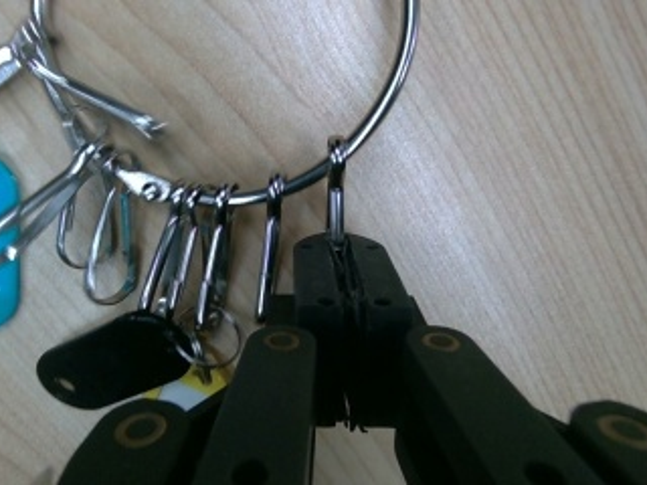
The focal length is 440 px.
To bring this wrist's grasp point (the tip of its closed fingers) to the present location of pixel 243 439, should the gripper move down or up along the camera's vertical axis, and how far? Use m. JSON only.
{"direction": "down", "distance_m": 0.017}

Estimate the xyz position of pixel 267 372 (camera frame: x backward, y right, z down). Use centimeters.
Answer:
(-6.3, -0.8, 1.9)

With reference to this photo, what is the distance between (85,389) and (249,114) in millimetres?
83

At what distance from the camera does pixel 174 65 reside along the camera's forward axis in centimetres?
10.4

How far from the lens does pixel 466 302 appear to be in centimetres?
11.8

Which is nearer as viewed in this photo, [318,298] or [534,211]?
[318,298]

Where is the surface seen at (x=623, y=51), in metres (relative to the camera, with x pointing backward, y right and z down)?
(-0.109, 0.072, -0.046)

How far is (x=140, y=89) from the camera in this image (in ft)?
0.344

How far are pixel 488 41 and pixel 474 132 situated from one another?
2.1cm

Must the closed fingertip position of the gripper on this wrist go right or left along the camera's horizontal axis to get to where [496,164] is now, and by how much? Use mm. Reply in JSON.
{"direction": "right", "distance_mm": 41}

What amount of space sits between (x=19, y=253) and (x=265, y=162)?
0.068m

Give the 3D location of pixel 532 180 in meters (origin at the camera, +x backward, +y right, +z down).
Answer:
(-0.113, 0.052, -0.016)

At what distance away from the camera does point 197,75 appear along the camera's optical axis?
105mm

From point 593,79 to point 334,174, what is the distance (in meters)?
0.067

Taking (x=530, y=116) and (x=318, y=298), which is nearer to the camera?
(x=318, y=298)

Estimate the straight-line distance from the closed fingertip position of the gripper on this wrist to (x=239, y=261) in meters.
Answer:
0.024

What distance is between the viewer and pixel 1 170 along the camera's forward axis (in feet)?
0.341

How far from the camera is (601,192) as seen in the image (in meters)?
0.115

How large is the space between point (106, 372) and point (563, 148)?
12.9cm

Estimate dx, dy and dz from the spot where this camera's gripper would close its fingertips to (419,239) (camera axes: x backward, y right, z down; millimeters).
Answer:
(-2, 22, -7)

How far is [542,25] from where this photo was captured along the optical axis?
10.7 cm

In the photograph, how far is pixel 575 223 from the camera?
0.116m

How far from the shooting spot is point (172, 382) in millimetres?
106

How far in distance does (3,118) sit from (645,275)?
16.9 centimetres
